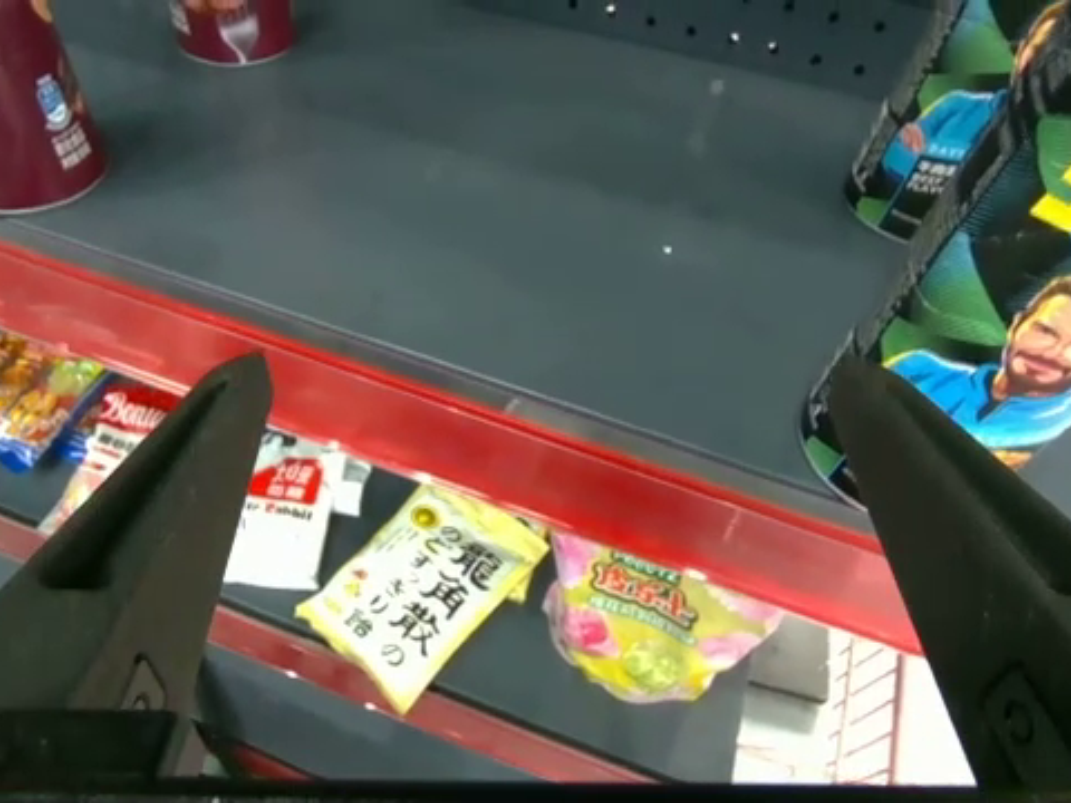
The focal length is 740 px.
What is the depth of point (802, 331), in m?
0.298
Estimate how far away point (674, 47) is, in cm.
44.8
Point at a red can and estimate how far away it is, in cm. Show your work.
Position in the image: (253, 36)
Edge pixels: (177, 33), (293, 33)
Apparent span = 293 - 177 = 116 px
Actual span ≈ 6.2 cm
Depth = focal length · actual span / apparent span = 740 · 6.2 / 116 = 39.6 cm
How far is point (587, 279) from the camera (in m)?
0.311
